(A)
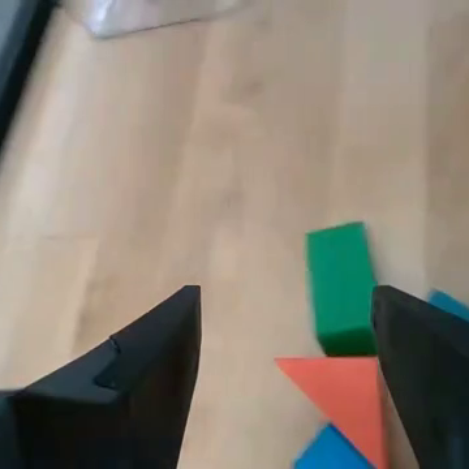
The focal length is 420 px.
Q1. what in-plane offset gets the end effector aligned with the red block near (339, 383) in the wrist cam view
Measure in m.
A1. 0.026 meters to the right / 0.052 meters down.

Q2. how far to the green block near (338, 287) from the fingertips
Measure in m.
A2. 0.084 meters.

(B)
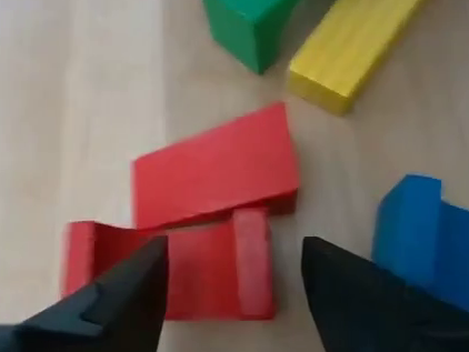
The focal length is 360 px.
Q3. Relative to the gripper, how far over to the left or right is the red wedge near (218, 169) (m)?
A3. 0.006 meters to the left.

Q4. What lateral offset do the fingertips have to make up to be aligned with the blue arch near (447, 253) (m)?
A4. 0.058 meters to the right.

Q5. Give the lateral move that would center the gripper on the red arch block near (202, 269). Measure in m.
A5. 0.011 meters to the left.

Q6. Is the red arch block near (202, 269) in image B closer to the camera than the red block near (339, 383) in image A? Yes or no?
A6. Yes.

